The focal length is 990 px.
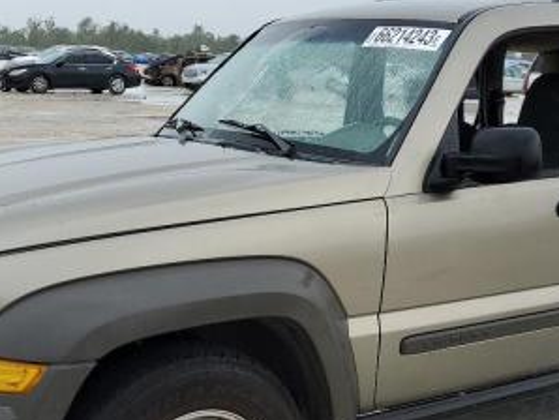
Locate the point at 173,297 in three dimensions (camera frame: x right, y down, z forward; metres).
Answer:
(-0.29, 0.24, 2.75)

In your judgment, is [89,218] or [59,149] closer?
[89,218]

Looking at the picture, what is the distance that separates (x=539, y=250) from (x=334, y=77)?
3.27 feet

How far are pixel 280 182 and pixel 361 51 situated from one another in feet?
3.05

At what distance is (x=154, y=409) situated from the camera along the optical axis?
2.77 metres

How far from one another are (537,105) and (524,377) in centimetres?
124

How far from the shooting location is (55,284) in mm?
2647

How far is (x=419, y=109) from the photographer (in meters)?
3.40

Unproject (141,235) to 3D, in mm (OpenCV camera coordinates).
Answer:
(-384, 72, 2801)

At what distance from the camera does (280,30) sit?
14.3ft

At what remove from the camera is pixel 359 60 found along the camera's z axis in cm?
376

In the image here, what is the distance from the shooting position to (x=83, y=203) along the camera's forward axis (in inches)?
113

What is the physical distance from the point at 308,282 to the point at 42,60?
1173 inches

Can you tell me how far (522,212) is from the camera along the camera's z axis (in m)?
3.51

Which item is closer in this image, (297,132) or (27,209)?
(27,209)

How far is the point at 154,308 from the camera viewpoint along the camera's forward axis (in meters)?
2.72

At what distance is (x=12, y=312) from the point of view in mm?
2597

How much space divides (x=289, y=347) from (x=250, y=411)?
272mm

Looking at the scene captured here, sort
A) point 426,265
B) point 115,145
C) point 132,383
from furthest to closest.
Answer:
point 115,145 → point 426,265 → point 132,383

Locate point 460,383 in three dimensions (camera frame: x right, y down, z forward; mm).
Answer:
(651, 623, 3510)

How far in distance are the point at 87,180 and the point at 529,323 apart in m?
1.67

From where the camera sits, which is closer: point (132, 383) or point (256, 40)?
point (132, 383)

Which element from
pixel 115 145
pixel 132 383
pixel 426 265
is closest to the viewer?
pixel 132 383
